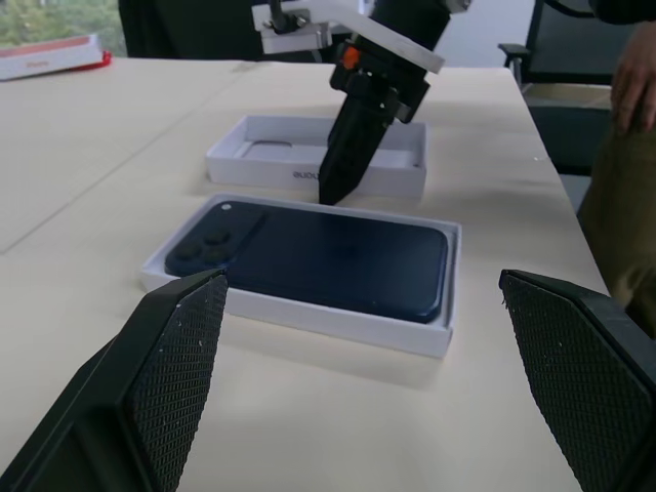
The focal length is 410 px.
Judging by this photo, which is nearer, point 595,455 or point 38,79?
point 595,455

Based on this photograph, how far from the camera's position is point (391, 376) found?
186 millimetres

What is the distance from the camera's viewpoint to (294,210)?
0.26 metres

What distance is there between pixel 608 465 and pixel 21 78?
2.597ft

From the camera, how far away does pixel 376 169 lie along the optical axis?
0.30 metres

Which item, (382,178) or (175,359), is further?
(382,178)

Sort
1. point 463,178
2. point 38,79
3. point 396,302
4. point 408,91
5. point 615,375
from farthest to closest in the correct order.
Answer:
point 38,79
point 463,178
point 408,91
point 396,302
point 615,375

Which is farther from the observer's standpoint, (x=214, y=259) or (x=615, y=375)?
(x=214, y=259)

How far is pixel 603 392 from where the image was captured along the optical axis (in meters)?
0.07

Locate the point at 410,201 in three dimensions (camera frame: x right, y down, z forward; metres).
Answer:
(0.062, -0.035, 0.306)

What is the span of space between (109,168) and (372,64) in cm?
25.4

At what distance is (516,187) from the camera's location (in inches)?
12.57

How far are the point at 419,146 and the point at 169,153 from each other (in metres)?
0.23

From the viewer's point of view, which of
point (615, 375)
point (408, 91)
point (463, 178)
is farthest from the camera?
point (463, 178)

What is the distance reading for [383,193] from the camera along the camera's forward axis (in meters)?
0.31

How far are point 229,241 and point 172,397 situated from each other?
0.572 feet

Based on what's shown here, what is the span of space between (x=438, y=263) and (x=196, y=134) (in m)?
0.30

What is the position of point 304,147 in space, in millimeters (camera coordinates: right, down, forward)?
(-21, -94, 377)

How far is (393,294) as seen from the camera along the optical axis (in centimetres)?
19.9

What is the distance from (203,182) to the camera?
336 mm

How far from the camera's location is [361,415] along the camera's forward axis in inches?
6.74

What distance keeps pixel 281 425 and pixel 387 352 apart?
0.202ft

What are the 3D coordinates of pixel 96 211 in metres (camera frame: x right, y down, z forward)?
(-0.175, -0.028, 0.304)
